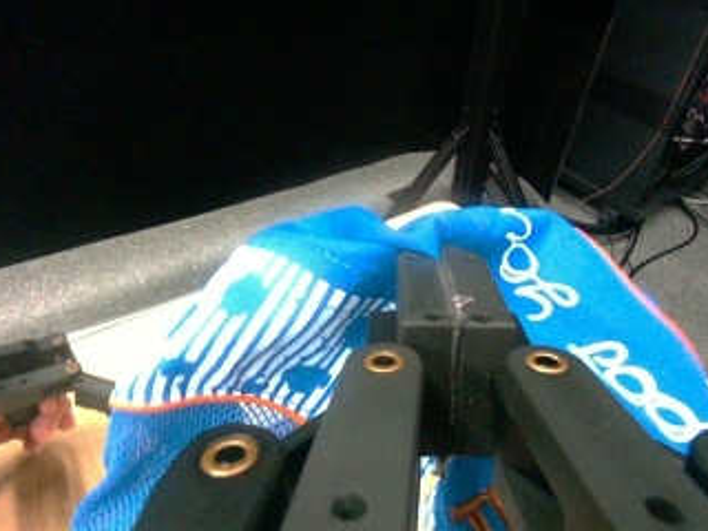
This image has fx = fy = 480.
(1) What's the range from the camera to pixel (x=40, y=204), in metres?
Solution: Pixel (x=40, y=204) lies at roughly 1.072 m from the camera.
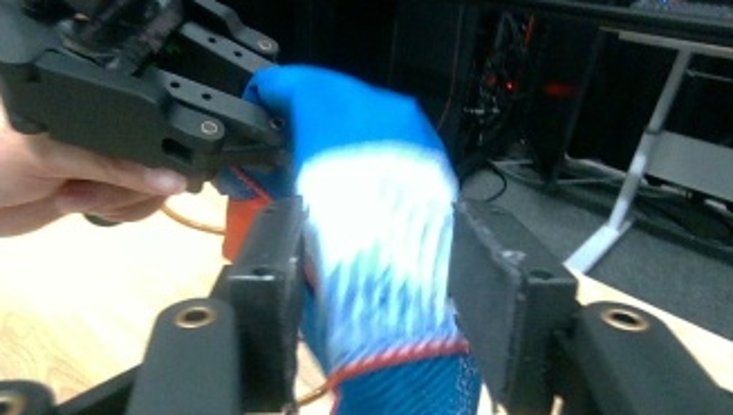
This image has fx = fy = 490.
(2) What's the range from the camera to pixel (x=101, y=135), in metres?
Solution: Pixel (x=101, y=135) lies at roughly 0.139 m from the camera.
